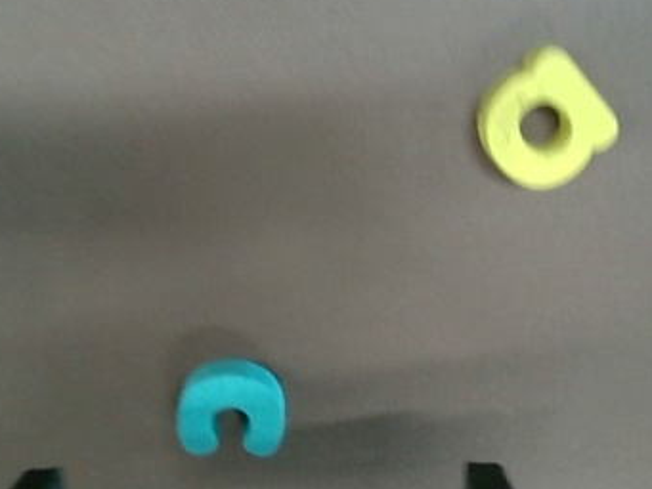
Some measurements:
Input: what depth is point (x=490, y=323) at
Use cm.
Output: I'd estimate 17.5 cm.
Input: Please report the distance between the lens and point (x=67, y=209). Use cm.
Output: It's about 15.9 cm away.
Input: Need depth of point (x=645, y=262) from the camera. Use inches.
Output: It's roughly 6.8 in from the lens.
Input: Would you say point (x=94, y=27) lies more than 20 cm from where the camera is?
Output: nope
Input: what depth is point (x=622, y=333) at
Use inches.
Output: Looks like 7.0 in.
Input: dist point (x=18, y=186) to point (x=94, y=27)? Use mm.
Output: Estimated: 38 mm.
